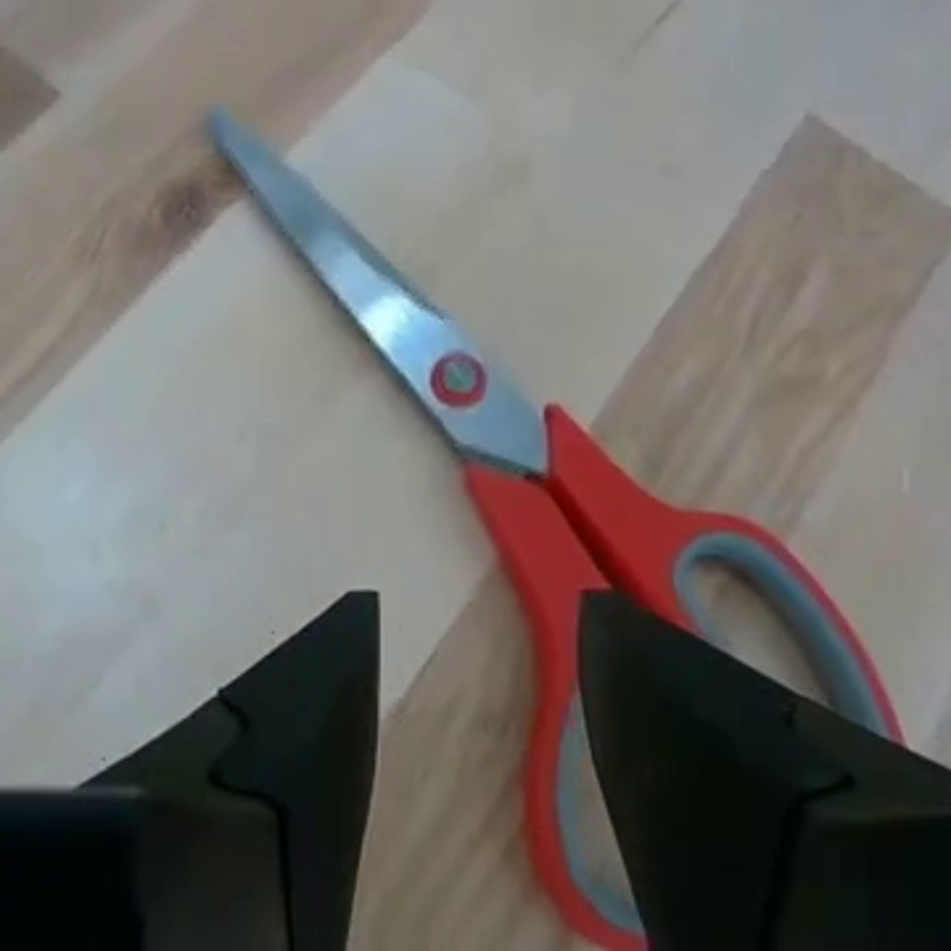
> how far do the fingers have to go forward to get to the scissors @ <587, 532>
Approximately 0.06 m.
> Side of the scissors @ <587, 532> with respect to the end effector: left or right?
Right.
